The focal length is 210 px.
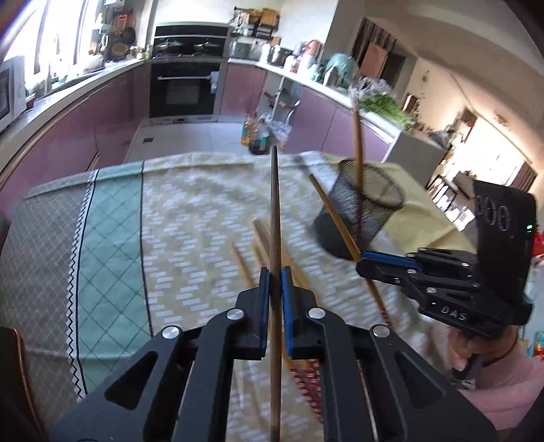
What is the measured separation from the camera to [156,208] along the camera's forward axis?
0.235 meters

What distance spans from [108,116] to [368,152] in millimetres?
1442

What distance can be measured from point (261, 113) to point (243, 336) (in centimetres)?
221.0

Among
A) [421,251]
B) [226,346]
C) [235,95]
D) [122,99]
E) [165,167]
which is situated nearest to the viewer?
[226,346]

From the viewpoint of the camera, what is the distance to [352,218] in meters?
0.216

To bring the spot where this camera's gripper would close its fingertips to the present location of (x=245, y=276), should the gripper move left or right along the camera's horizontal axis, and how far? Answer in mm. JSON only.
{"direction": "left", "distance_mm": 28}

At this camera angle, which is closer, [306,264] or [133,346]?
[133,346]

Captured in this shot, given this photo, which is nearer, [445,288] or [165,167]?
[445,288]

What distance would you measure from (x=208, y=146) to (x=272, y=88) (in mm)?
830

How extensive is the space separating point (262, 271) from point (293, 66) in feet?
6.656

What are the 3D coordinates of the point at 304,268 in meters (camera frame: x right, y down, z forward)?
(0.035, 0.054, 0.231)

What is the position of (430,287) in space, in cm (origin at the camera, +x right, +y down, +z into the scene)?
(11.1, 4.8, 11.2)

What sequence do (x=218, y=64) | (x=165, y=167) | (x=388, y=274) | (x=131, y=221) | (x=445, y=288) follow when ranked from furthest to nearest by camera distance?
(x=218, y=64) → (x=165, y=167) → (x=131, y=221) → (x=388, y=274) → (x=445, y=288)

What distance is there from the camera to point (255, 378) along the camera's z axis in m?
0.137

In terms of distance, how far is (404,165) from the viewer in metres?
0.838

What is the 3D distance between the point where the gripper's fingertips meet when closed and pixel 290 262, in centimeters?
10.3

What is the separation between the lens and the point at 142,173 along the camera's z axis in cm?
26.6

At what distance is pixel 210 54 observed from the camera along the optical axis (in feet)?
5.528

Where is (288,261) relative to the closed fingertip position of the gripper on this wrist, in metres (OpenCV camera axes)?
(0.016, 0.012, 0.100)

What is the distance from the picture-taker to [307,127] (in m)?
1.294

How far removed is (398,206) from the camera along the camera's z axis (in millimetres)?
193

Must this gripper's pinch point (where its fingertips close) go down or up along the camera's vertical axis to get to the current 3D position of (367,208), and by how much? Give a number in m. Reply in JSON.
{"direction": "up", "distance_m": 0.047}

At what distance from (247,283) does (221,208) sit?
10.8 centimetres

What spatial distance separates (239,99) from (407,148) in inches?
78.89

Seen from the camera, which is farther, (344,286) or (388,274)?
(344,286)

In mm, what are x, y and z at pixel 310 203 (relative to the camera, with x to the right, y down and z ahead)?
(57, -25, 316)

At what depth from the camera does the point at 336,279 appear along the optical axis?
22.8 centimetres
